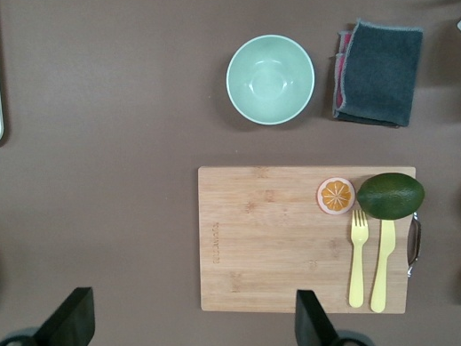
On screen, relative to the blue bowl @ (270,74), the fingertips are lower.
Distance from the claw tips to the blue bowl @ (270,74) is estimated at 41.1 centimetres.
